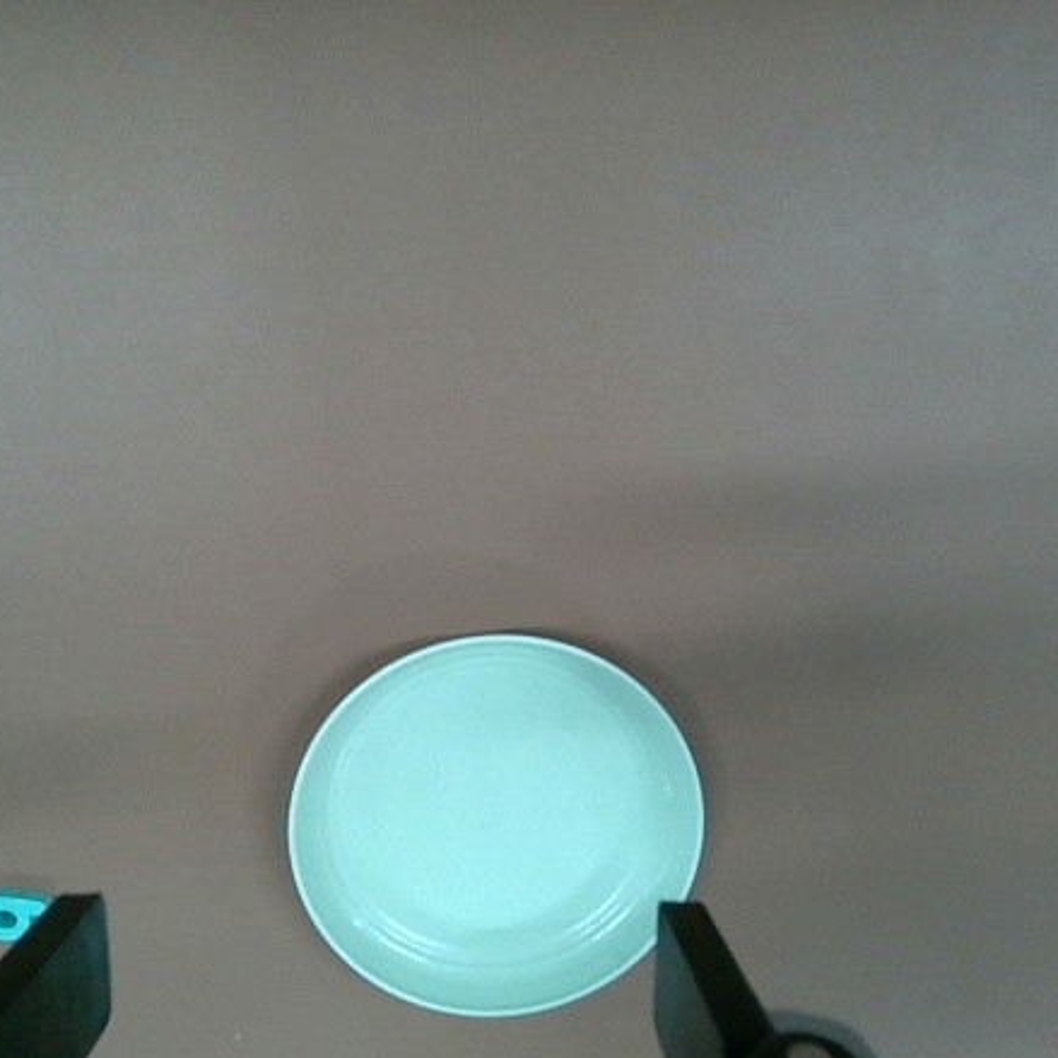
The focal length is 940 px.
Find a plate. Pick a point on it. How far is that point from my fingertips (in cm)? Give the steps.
Where the fingertips would meet: pixel (390, 921), depth ≈ 16.4 cm
Plate: pixel (497, 801), depth ≈ 46.2 cm
Forward = object depth − fingertip depth = 46.2 − 16.4 = 29.8 cm
Right of the fingertips ≈ 3.3 cm
Down from the fingertips ≈ 4.9 cm
Straight-line distance = √(forward² + right² + down²) = √(29.8² + 3.3² + 4.9²) = 30.4 cm
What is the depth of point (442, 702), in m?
0.45
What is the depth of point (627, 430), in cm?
42.7
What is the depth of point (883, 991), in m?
0.50
